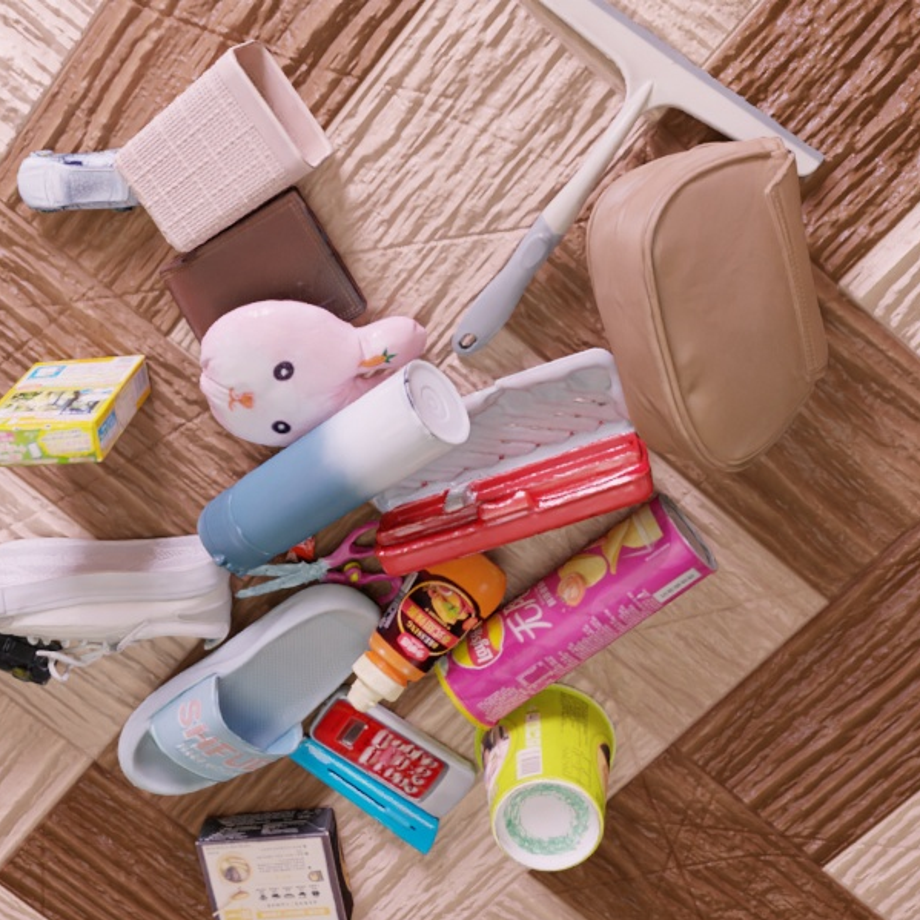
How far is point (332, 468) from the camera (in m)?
0.95
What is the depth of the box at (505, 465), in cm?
98.8
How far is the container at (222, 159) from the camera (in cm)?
93.6
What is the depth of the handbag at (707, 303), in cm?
90.8
